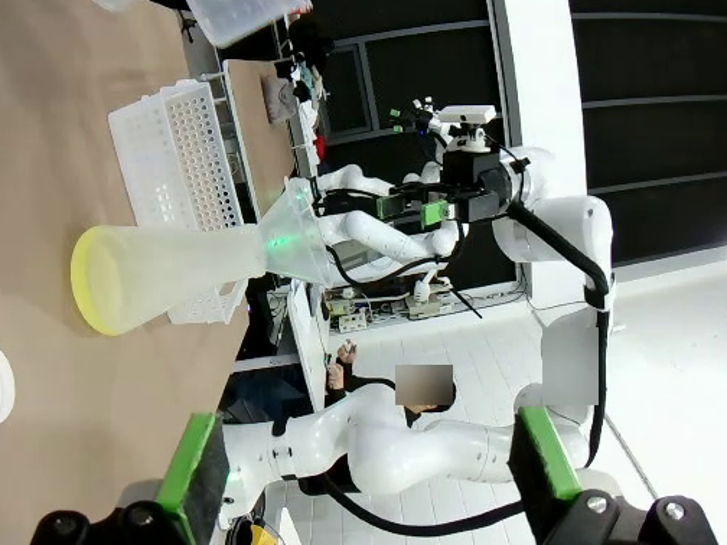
Q: As seen in the photo, which lies farther from the camera: pixel (662, 401) or pixel (357, 149)?
A: pixel (357, 149)
Q: distance from camera to pixel (257, 251)? No need to be exact.
A: 0.4 m
Q: Which of these two is further from the camera: pixel (633, 420), pixel (476, 377)?
A: pixel (476, 377)
Q: Let me know the depth of pixel (234, 251). No need to be exact.
A: 0.4 m
